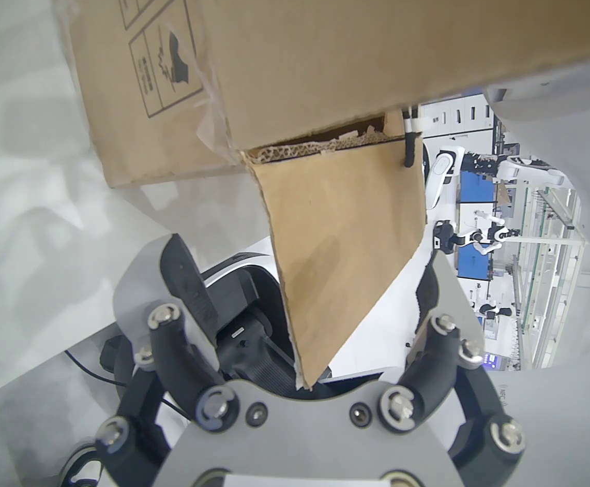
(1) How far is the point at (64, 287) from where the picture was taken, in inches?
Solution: Roughly 7.1 in from the viewpoint.
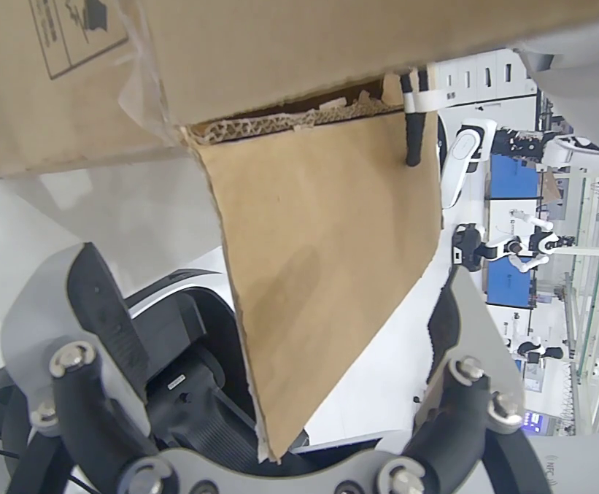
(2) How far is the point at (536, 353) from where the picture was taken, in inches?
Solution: Roughly 231.4 in from the viewpoint.
